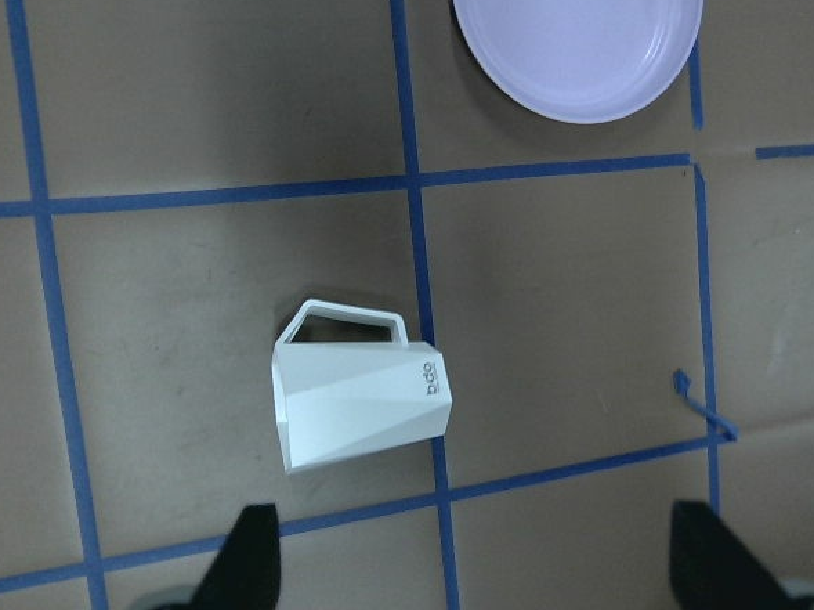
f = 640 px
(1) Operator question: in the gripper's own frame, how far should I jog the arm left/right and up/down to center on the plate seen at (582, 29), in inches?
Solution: right 4.1; up 8.3
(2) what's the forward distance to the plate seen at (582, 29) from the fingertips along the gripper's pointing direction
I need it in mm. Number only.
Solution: 341
